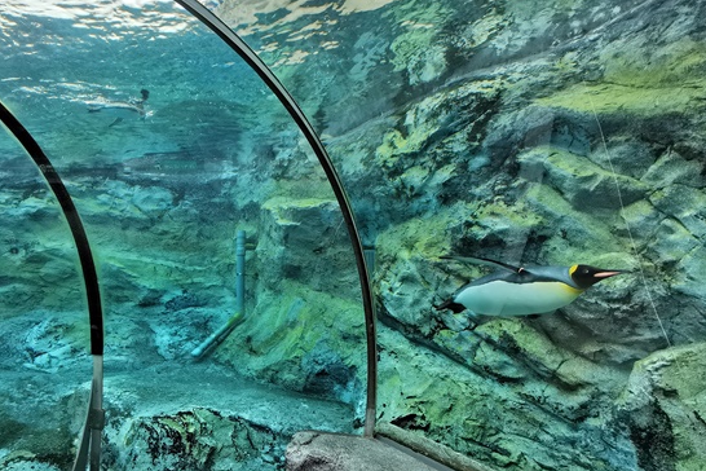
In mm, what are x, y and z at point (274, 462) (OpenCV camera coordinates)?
(-653, 1851, 3012)

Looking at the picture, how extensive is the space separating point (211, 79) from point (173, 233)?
1.54m

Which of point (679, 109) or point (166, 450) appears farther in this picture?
point (166, 450)

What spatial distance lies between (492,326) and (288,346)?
187cm

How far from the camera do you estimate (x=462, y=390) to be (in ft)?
9.61

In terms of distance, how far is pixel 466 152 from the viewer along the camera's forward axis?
303 centimetres

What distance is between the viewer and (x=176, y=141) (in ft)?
12.1

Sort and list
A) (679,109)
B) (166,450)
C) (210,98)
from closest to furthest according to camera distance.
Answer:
(679,109)
(166,450)
(210,98)

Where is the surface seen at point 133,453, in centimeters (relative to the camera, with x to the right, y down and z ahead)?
(-174, 172, 277)

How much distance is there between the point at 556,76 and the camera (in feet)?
8.74

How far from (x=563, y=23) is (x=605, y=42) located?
0.96 ft

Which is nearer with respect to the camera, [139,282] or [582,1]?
[582,1]

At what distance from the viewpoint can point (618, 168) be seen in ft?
7.86

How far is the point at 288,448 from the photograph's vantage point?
242 centimetres

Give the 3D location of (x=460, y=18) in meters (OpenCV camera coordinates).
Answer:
(0.72, -1.51, 2.98)

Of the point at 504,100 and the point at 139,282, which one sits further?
the point at 139,282

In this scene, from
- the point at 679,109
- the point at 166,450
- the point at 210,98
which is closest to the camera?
the point at 679,109

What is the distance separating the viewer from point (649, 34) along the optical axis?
235 cm

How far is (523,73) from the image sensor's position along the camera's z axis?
2794mm

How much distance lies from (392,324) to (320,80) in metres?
2.18

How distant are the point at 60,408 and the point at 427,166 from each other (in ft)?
12.2

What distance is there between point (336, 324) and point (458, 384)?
121 cm

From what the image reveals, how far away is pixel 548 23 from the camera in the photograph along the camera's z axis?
271 centimetres
